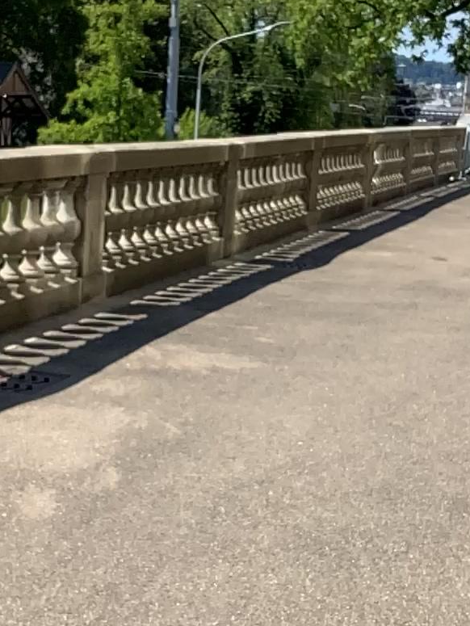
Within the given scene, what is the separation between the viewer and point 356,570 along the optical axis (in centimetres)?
411

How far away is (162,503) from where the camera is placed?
467cm

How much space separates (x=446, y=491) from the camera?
16.1ft

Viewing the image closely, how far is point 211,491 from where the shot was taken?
4.84 m
